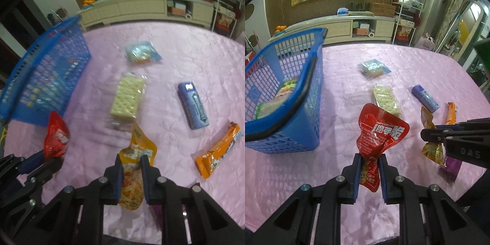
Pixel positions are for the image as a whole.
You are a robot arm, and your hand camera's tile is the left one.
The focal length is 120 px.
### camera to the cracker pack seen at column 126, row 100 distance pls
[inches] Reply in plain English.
The z-distance from the camera to the cracker pack seen at column 126, row 100 is 5.8 inches.

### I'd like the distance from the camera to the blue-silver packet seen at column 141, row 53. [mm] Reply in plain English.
From where the picture was taken, the blue-silver packet seen at column 141, row 53 is about 192 millimetres away.

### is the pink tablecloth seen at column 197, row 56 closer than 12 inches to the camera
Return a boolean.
True

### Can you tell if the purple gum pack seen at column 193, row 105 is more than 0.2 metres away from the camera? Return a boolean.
False

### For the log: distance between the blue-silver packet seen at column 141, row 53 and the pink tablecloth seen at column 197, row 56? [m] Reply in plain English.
The blue-silver packet seen at column 141, row 53 and the pink tablecloth seen at column 197, row 56 sit about 0.113 metres from each other.

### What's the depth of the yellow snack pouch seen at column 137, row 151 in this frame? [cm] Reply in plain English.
From the lens, the yellow snack pouch seen at column 137, row 151 is about 11.4 centimetres away.

